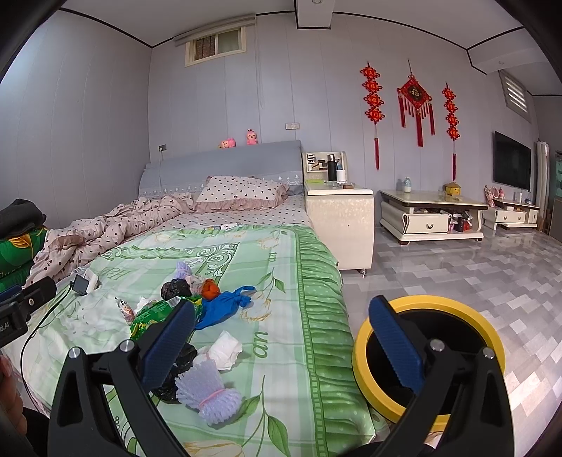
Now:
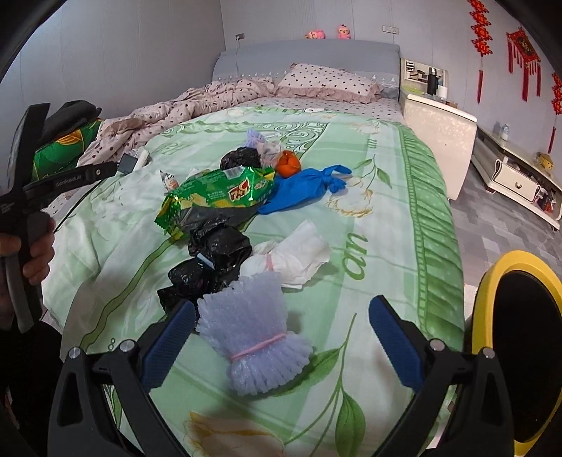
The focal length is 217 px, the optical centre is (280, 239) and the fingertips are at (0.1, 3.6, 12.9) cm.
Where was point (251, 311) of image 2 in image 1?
[204, 379]
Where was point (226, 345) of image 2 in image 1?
[195, 398]
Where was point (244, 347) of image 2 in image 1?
[205, 397]
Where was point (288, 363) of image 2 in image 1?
[230, 403]
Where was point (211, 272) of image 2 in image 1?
[175, 368]
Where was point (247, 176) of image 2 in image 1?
[183, 304]
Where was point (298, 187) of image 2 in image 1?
[219, 308]
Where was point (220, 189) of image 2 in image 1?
[167, 315]
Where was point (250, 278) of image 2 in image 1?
[199, 364]
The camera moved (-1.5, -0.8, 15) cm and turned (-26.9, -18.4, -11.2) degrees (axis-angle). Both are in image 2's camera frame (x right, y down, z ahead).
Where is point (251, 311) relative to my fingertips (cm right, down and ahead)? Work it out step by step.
Match in image 1: (204, 379)
Lens distortion: too large to triangulate
Depth by eye ≈ 12.8 cm
Right of the camera ≈ -1.8 cm
Down from the camera ≈ 4.4 cm
From the fingertips = (right, down, depth) - fingertips = (-1.8, 4.4, 12.8) - (0.1, 3.6, 12.9) = (-1.9, 0.8, -0.1) cm
Would the fingertips close on that exact spot? yes
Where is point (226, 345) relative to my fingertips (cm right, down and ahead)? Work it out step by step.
Match in image 1: (195, 398)
Lens distortion: too large to triangulate
Depth by eye ≈ 12.2 cm
Right of the camera ≈ -3.4 cm
Down from the camera ≈ 6.6 cm
From the fingertips = (right, down, depth) - fingertips = (-3.4, 6.6, 12.2) - (0.1, 3.6, 12.9) = (-3.5, 3.0, -0.7) cm
Would the fingertips close on that exact spot? no
